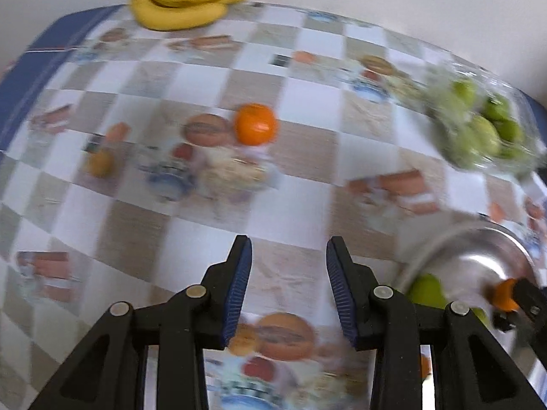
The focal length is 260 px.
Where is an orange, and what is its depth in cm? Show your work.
Position in the image: (254, 121)
Opposite edges: (234, 124), (277, 124)
Apparent span = 277 - 234 = 43 px
Physical span ≈ 3.8 cm
Distance from the camera = focal length · physical span / apparent span = 260 · 3.8 / 43 = 23.0 cm
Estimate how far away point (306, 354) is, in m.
0.17
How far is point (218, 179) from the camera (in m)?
0.23
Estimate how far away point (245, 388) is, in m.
0.15
